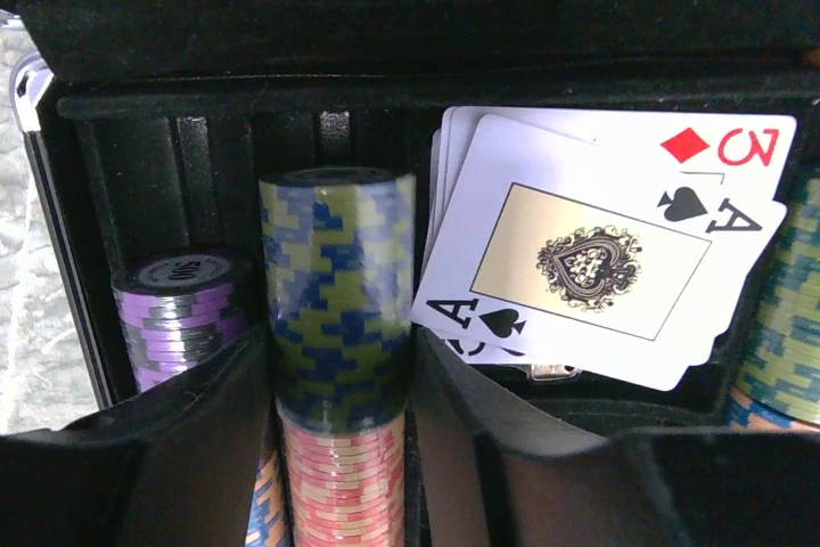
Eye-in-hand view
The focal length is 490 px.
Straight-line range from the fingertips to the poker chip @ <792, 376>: 5 in.
